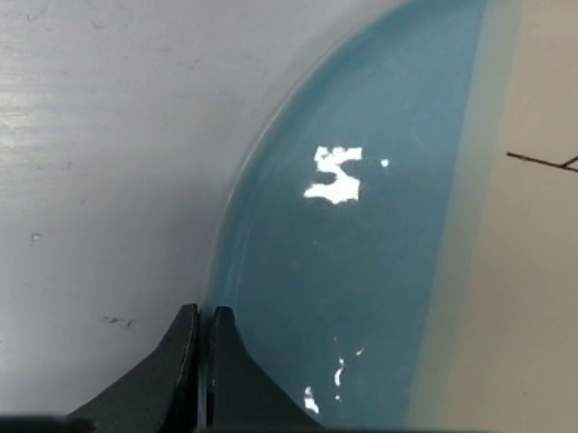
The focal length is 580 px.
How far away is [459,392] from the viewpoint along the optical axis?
6.52 inches

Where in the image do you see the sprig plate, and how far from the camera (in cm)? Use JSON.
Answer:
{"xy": [472, 231], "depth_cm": 16.3}

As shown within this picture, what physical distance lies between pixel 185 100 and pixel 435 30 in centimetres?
6.9

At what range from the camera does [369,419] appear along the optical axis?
160 mm

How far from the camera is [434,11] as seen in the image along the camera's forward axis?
0.160 m

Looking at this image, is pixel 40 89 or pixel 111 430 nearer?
pixel 111 430

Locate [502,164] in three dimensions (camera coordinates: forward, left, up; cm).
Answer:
(16.5, -5.8, 1.4)

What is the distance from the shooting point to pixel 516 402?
17.1 cm

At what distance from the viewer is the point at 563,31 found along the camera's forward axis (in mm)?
168

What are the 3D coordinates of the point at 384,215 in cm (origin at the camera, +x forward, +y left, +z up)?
(15.6, -2.5, 0.0)

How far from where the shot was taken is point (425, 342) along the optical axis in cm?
16.1

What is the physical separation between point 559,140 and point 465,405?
0.260 feet

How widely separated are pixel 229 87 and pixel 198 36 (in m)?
0.015

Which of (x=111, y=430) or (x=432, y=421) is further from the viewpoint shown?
(x=432, y=421)

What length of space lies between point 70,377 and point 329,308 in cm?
7.0

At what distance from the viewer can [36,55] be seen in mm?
137

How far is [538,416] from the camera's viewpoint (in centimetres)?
17.3

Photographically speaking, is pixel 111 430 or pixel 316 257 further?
pixel 316 257
